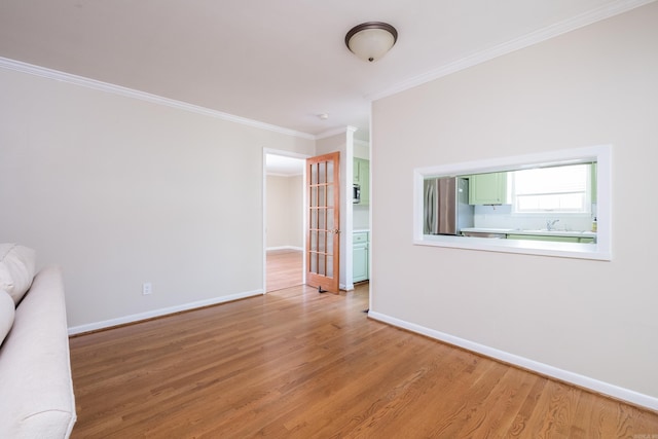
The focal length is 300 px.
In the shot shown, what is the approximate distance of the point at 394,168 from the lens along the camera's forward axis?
3230mm

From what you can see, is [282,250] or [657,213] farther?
[282,250]

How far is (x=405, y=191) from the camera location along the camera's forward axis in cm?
313

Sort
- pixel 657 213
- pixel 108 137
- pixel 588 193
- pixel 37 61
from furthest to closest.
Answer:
pixel 588 193, pixel 108 137, pixel 37 61, pixel 657 213

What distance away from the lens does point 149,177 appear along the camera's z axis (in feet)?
11.2

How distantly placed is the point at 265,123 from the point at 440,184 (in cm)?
276

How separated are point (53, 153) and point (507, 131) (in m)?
4.09

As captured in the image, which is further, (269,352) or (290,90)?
(290,90)

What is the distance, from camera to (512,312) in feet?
7.98

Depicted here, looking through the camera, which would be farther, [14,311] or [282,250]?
[282,250]

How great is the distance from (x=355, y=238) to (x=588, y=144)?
10.7 ft

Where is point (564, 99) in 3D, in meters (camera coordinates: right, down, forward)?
(1.71, -0.87, 2.17)

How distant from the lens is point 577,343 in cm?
214

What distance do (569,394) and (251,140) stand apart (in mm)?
4276

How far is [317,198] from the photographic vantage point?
499 centimetres

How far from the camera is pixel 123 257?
325 cm

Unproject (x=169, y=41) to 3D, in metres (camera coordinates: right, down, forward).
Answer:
(-1.25, -1.40, 2.35)

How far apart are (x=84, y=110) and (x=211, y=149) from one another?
1299 mm

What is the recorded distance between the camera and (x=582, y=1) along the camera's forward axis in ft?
6.30

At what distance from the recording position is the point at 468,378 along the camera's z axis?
2236mm

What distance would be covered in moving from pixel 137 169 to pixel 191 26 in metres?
1.83

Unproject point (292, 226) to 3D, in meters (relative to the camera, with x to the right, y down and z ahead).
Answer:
(-1.20, 0.24, 9.88)

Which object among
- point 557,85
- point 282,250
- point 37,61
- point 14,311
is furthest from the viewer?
point 282,250
